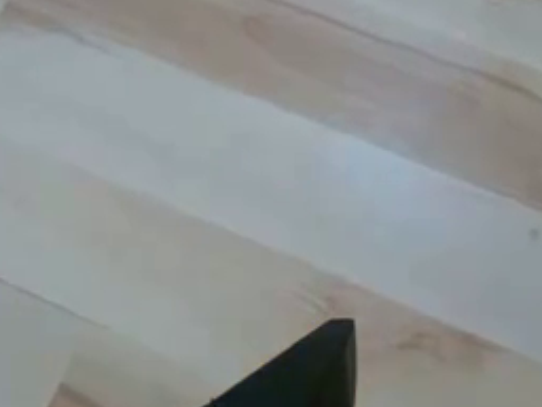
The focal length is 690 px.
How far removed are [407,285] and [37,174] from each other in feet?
0.425

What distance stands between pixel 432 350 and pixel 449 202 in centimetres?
4.6

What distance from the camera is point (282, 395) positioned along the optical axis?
79 mm

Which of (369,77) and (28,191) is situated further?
(28,191)

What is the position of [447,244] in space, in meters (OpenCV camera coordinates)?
(0.055, 0.013, 0.211)

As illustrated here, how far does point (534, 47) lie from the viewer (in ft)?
0.706

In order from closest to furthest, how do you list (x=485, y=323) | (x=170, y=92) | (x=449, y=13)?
(x=485, y=323)
(x=449, y=13)
(x=170, y=92)

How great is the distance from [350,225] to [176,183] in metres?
0.059

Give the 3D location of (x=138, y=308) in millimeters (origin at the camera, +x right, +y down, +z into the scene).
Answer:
(-41, 34, 234)

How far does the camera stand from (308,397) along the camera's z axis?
0.253 feet

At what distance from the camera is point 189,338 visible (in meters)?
0.227

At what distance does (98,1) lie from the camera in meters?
0.259

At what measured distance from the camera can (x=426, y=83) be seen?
0.222 m

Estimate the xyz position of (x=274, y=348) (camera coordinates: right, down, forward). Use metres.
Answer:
(0.002, 0.045, 0.219)

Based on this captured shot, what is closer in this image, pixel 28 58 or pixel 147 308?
pixel 147 308

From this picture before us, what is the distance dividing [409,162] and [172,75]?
0.086 meters

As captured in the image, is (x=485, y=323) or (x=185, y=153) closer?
(x=485, y=323)

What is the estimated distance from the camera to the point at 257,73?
0.782 ft

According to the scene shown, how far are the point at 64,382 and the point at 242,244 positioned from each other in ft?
0.234

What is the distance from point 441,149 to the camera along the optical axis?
217 millimetres

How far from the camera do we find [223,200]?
0.764 feet

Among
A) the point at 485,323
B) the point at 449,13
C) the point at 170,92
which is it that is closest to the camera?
the point at 485,323

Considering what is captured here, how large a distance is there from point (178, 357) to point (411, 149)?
99mm
